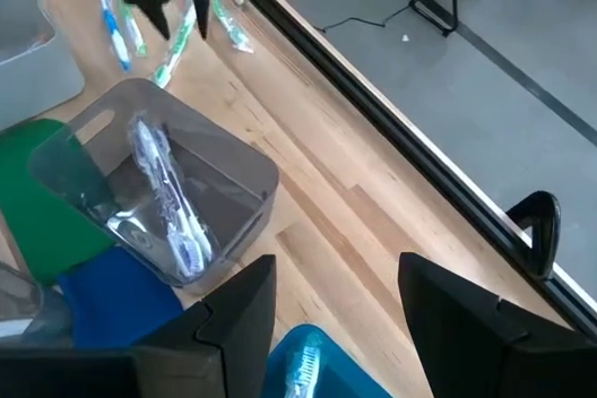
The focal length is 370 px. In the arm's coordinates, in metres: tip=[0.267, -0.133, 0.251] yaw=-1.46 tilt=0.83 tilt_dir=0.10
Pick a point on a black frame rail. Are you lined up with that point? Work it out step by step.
Black frame rail: pixel (569, 304)
Where the gripper would land if lowered straight down: (319, 343)
Gap right in the image ≈ 0.253 m
Gap up in the image ≈ 0.043 m
Image right, in the arm's axes = (cos(yaw), sin(yaw)) = (cos(-1.46), sin(-1.46)) = (0.111, -0.994)
Image up, in the arm's axes = (-sin(yaw), cos(yaw)) = (0.994, 0.111)
Move = gap right × image right + gap up × image up = 0.253 × (0.111, -0.994) + 0.043 × (0.994, 0.111) = (0.071, -0.247) m
Target = tip + move = (0.267, -0.133) + (0.071, -0.247) = (0.338, -0.380) m
Distance to move = √(0.071² + (-0.247)²) = 0.257 m
Lined up (within 0.02 m)? 0.257 ≥ 0.02, so no
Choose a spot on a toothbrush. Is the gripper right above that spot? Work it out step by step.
Toothbrush: pixel (303, 373)
Where the gripper would land if lowered straight down: (319, 343)
Gap right in the image ≈ -0.012 m
Gap up in the image ≈ -0.021 m
Image right, in the arm's axes = (cos(yaw), sin(yaw)) = (cos(-1.46), sin(-1.46)) = (0.111, -0.994)
Image up, in the arm's axes = (-sin(yaw), cos(yaw)) = (0.994, 0.111)
Move = gap right × image right + gap up × image up = -0.012 × (0.111, -0.994) + (-0.021) × (0.994, 0.111) = (-0.022, 0.010) m
Target = tip + move = (0.267, -0.133) + (-0.022, 0.010) = (0.245, -0.123) m
Distance to move = √((-0.022)² + 0.010²) = 0.024 m
Lined up (within 0.02 m)? 0.024 ≥ 0.02, so no
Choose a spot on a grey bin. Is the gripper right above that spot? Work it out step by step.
Grey bin: pixel (81, 164)
Where the gripper would land if lowered straight down: (319, 343)
Gap right in the image ≈ -0.239 m
Gap up in the image ≈ 0.170 m
Image right, in the arm's axes = (cos(yaw), sin(yaw)) = (cos(-1.46), sin(-1.46)) = (0.111, -0.994)
Image up, in the arm's axes = (-sin(yaw), cos(yaw)) = (0.994, 0.111)
Move = gap right × image right + gap up × image up = -0.239 × (0.111, -0.994) + 0.170 × (0.994, 0.111) = (0.142, 0.256) m
Target = tip + move = (0.267, -0.133) + (0.142, 0.256) = (0.409, 0.123) m
Distance to move = √(0.142² + 0.256²) = 0.293 m
Lined up (within 0.02 m)? 0.293 ≥ 0.02, so no
